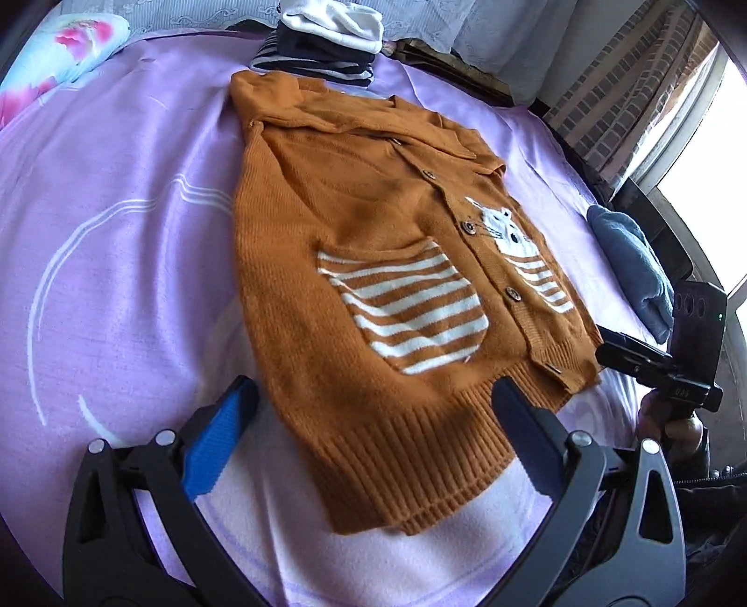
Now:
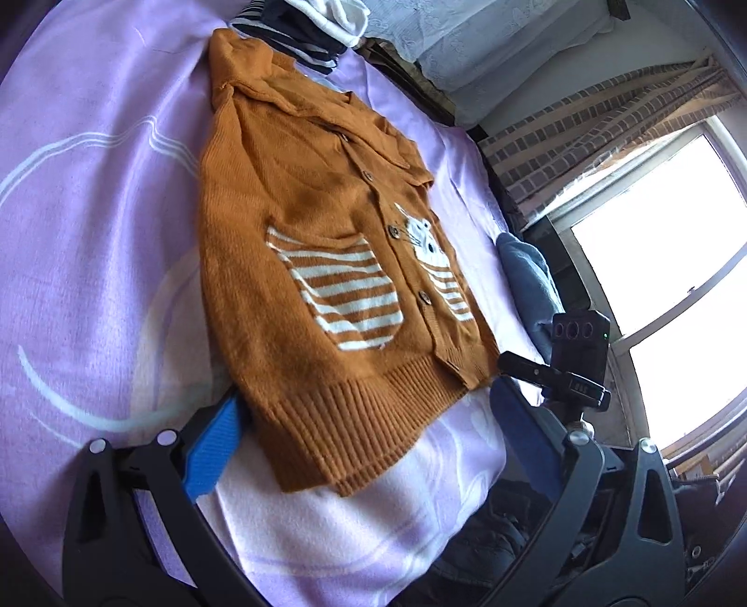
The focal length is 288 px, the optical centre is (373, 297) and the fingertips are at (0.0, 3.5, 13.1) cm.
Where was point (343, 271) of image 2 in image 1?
[411, 283]
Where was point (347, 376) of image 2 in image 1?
[411, 404]
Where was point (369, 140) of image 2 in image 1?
[424, 138]
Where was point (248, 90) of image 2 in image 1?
[278, 121]
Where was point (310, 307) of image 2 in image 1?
[365, 332]
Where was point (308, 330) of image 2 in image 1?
[360, 357]
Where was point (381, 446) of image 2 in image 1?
[457, 480]
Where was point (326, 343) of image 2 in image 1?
[384, 369]
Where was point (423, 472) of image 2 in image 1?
[512, 501]
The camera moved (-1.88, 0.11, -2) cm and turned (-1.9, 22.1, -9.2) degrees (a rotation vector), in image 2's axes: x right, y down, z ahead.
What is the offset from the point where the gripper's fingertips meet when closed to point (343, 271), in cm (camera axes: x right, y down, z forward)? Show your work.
Same point in image 1: (411, 283)
Lens distortion: small
Without the rotation = (411, 283) rotated by (1.9, -22.1, 9.2) degrees = (301, 270)
Parallax in x = 301 − 343 = -42 px
Pixels from centre = 301 − 373 = -72 px
Depth = (focal length × move right − pixels from centre × move ahead) ÷ parallax = (288 × (-1.88) − (-72) × (-2)) ÷ (-42) = (-541.44 − 144) ÷ (-42) = -685.44 ÷ (-42) = 16.3 cm
Right of the camera = (x − centre x) × depth ÷ focal length = (343 − 373) × 16.3 ÷ 288 = -1.7 cm
Down from the camera = (y − centre y) × depth ÷ focal length = (271 − 297) × 16.3 ÷ 288 = -1.5 cm
Offset = (right, down, depth) − fingertips = (-1.7, -1.5, 16.3) − (0.0, 3.5, 13.1) = (-1.7, -5.0, 3.2) cm
Between the fingers? no
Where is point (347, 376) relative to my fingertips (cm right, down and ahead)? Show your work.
Same point in image 1: (411, 404)
Lens distortion: small
Without the rotation = (411, 404) rotated by (1.9, -22.1, 9.2) degrees = (281, 392)
Parallax in x = 281 − 347 = -66 px
Pixels from centre = 281 − 373 = -92 px
Depth = (focal length × move right − pixels from centre × move ahead) ÷ parallax = (288 × (-1.88) − (-92) × (-2)) ÷ (-66) = (-541.44 − 184) ÷ (-66) = -725.44 ÷ (-66) = 11.0 cm
Right of the camera = (x − centre x) × depth ÷ focal length = (347 − 373) × 11.0 ÷ 288 = -1.0 cm
Down from the camera = (y − centre y) × depth ÷ focal length = (376 − 297) × 11.0 ÷ 288 = 3.0 cm
Offset = (right, down, depth) − fingertips = (-1.0, 3.0, 11.0) − (0.0, 3.5, 13.1) = (-1.0, -0.5, -2.1) cm
Between the fingers? yes
